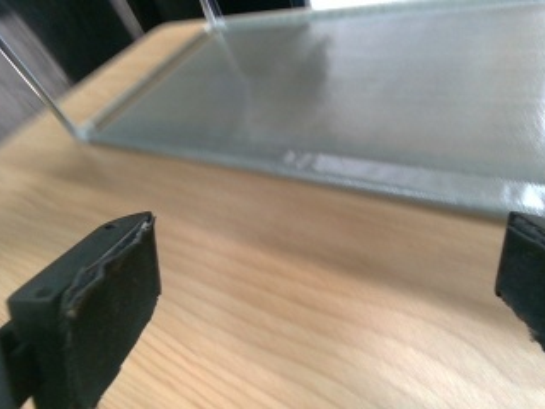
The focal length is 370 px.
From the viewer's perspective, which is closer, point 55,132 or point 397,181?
point 397,181

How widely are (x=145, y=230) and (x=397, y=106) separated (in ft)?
0.798

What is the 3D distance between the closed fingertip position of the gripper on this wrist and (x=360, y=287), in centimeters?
9.0

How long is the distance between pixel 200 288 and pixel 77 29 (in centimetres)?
122.0

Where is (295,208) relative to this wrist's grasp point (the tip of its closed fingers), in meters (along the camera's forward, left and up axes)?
(0.132, 0.000, 0.004)

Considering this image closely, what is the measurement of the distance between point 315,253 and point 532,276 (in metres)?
0.143

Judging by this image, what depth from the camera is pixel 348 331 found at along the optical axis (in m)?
0.176

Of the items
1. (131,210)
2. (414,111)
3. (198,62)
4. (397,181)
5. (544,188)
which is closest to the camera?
(544,188)

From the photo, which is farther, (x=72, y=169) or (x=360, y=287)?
(x=72, y=169)

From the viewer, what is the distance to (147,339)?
0.704ft

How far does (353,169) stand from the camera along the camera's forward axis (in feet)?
0.815

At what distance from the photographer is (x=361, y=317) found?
0.584 ft

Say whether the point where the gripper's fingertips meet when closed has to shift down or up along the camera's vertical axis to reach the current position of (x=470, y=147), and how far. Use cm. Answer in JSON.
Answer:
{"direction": "up", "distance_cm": 4.2}

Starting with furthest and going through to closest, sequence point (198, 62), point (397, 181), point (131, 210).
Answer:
point (198, 62) > point (131, 210) > point (397, 181)

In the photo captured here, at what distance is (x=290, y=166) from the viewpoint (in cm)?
27.3

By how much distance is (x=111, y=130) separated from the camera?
0.420 metres

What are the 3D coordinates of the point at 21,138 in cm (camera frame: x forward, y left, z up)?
(49.5, 32.4, 8.5)

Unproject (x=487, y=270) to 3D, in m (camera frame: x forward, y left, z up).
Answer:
(0.171, -0.103, -0.031)

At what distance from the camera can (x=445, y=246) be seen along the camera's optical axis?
187mm

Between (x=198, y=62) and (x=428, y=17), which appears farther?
(x=198, y=62)

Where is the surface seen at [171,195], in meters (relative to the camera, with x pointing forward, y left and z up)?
(0.301, 0.080, 0.007)

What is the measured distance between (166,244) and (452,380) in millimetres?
194

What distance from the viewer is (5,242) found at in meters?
0.339

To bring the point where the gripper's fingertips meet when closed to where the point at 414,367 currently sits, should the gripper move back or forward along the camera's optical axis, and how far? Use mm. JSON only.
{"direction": "forward", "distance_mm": 44}

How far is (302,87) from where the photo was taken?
0.342 m

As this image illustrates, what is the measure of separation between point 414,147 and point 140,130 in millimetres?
282

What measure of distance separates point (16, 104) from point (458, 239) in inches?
46.58
